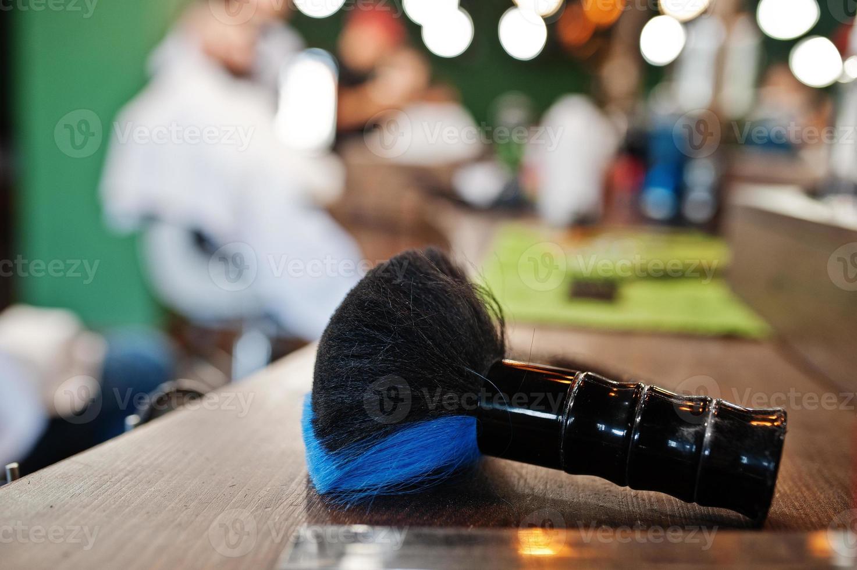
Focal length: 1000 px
Input: How far off is the black bristle near (404,347) from whoever took this picture?
[1] 31.6 centimetres [2] 5.2 centimetres [3] 17.3 centimetres [4] 9.5 centimetres
Output: 1
Input: Determine whether point (427,430) is positioned at a distance of less than 10 centimetres from the camera.
[1] No [2] Yes
Output: 1
Input: If I'm looking through this camera, how far away is the black brush handle?
[1] 29.4 centimetres [2] 18.0 centimetres [3] 6.7 centimetres [4] 11.0 centimetres
Output: 1
Input: I'd like the distance from the camera to point (324,438).
[1] 31.6 centimetres [2] 15.5 centimetres
Output: 1
Input: What distance is the shaving brush from the camera at?
[1] 15.2 centimetres [2] 31.4 centimetres
Output: 2
Input: So is the blue bristle near (390,458) further from the camera than 20 centimetres, would you say?
[1] No [2] Yes
Output: 2
